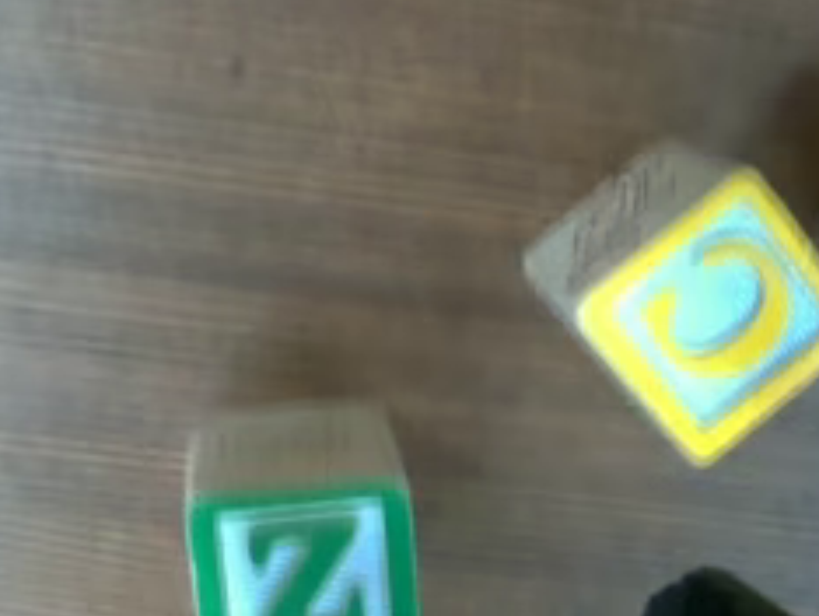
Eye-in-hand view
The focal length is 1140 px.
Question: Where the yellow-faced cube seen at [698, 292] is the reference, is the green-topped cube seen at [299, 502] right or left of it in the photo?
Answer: left

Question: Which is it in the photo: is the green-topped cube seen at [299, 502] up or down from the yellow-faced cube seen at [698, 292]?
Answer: down

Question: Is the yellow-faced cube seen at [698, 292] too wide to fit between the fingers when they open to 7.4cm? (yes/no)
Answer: no

